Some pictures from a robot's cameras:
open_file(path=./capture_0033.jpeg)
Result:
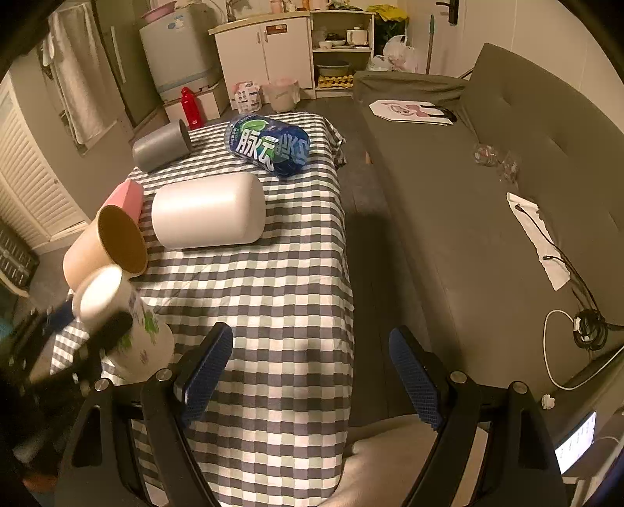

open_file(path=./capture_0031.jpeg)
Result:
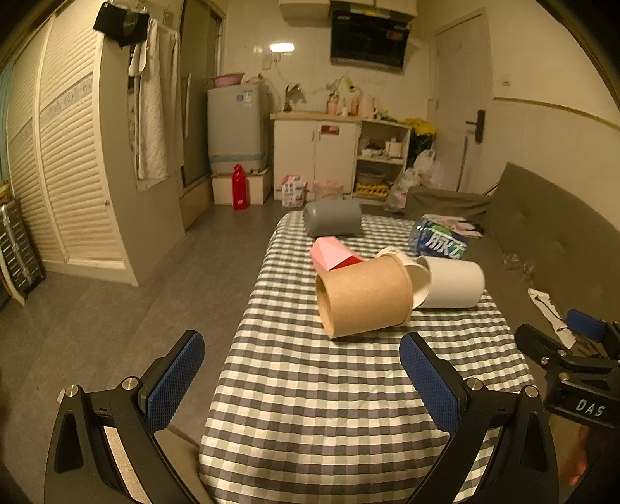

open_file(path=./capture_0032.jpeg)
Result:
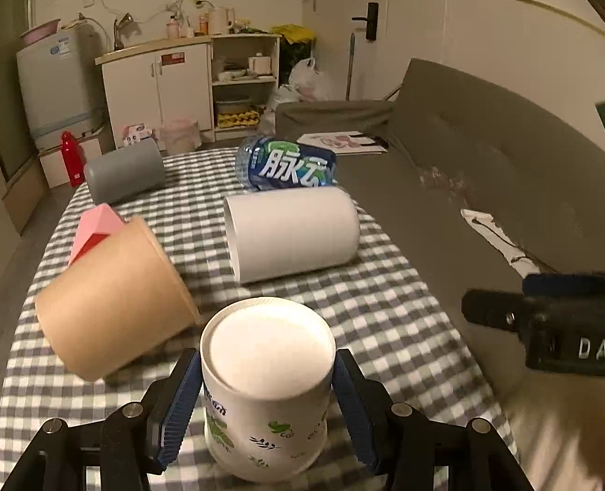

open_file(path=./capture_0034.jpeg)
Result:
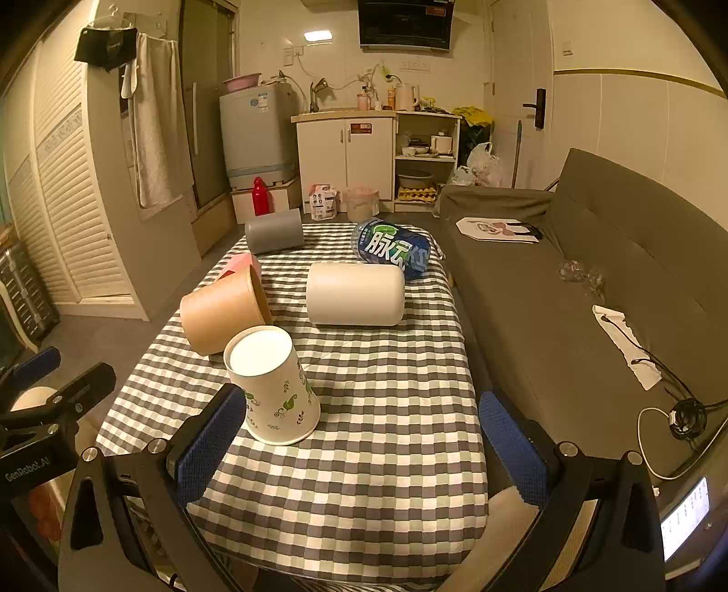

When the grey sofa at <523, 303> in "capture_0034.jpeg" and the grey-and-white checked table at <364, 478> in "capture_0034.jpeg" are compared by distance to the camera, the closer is the grey-and-white checked table.
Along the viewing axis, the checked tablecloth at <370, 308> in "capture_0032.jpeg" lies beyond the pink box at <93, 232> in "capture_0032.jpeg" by 5.5 centimeters.
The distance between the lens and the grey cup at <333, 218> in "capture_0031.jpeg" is 42.7 centimeters.
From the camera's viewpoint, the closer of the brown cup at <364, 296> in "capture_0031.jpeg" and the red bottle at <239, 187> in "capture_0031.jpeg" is the brown cup.
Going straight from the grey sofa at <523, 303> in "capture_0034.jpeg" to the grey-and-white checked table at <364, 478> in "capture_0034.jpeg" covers 65.9 centimeters.
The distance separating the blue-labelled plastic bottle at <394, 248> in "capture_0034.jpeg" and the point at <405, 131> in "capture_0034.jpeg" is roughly 193.6 centimeters.
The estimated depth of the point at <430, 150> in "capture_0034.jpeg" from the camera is 188.0 centimeters.
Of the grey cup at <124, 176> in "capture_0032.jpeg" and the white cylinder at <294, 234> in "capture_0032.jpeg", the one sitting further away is the grey cup.
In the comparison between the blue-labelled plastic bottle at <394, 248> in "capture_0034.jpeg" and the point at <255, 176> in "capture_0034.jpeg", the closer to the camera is the blue-labelled plastic bottle at <394, 248> in "capture_0034.jpeg".
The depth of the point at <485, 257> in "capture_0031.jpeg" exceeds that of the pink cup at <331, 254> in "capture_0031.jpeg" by 49.7 centimeters.
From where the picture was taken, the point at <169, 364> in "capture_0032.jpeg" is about 16.5 centimeters away.
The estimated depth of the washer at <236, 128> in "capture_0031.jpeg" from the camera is 162.6 centimeters.
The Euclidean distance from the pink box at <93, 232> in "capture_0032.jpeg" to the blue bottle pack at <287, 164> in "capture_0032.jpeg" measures 20.7 centimeters.
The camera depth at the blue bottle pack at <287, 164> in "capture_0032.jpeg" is 30.6 centimeters.
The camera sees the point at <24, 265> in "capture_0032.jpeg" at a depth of 82.3 centimeters.
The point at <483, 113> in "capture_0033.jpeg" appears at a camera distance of 62.5 centimeters.
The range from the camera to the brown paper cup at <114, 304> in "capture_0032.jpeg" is 12.3 centimeters.
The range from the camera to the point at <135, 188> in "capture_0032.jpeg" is 31.6 centimeters.
